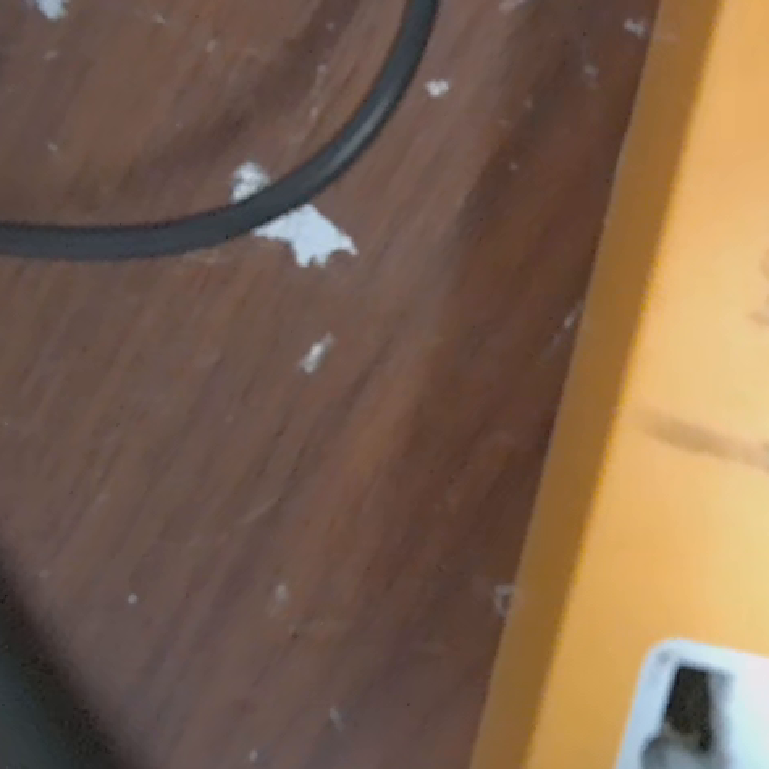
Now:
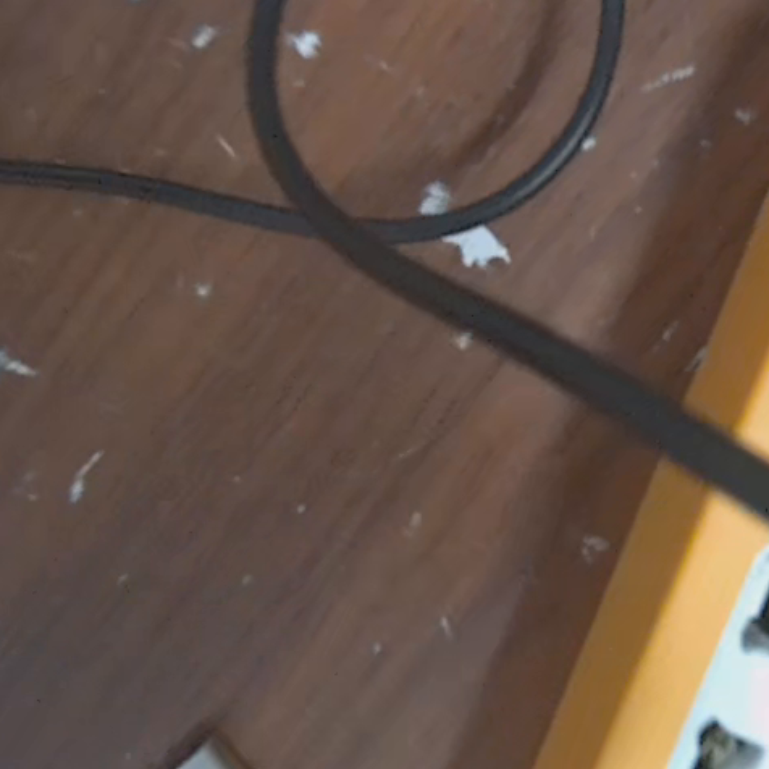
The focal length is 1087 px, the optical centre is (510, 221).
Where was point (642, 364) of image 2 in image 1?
[541, 363]
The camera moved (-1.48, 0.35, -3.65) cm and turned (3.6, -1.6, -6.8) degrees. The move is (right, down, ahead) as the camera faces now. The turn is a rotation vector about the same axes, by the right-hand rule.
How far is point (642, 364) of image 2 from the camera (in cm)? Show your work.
Same point in image 1: (541, 363)
Lens distortion: small, but non-square pixels can throw off triangulation
Estimated depth ≈ 16.0 cm
